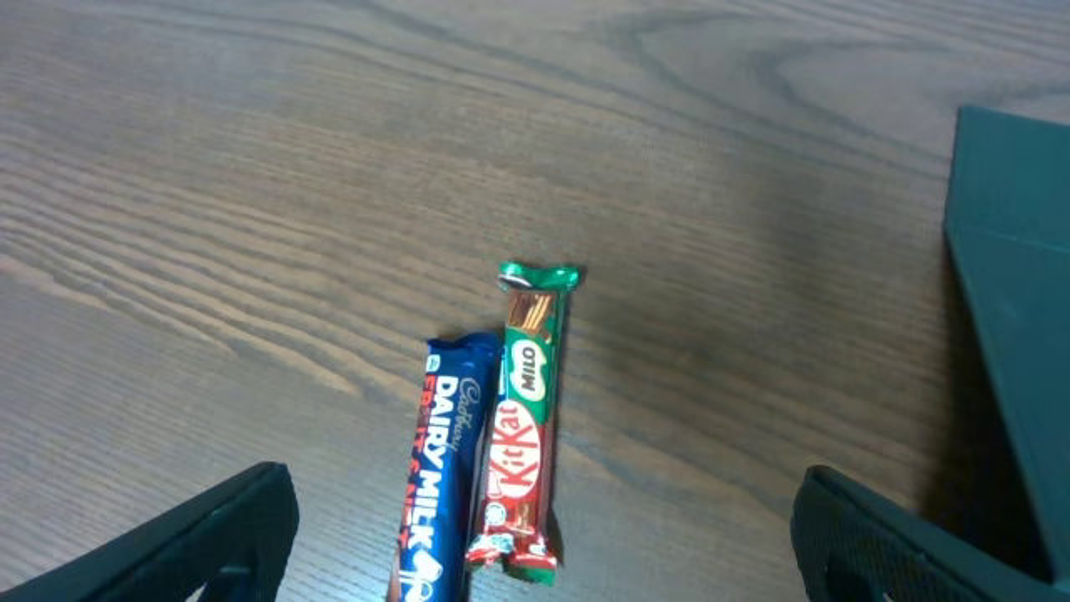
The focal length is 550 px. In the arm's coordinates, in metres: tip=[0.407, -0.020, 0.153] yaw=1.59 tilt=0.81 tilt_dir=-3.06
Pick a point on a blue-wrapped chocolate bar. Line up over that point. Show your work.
Blue-wrapped chocolate bar: at (462, 360)
Spot straight below the gripper: (557, 500)
Gap right in the image ≈ -0.043 m
Gap up in the image ≈ 0.061 m
Image right, in the arm's axes = (cos(yaw), sin(yaw)) = (cos(1.59), sin(1.59)) = (-0.019, 1.000)
Image up, in the arm's axes = (-sin(yaw), cos(yaw)) = (-1.000, -0.019)
Move = gap right * image right + gap up * image up = -0.043 * (-0.019, 1.000) + 0.061 * (-1.000, -0.019) = (-0.060, -0.044) m
New position = tip + move = (0.407, -0.020) + (-0.060, -0.044) = (0.347, -0.064) m
Length of the move = sqrt((-0.060)^2 + (-0.044)^2) = 0.074 m
Lined up before moving (within 0.02 m)? 0.074 >= 0.02, so no
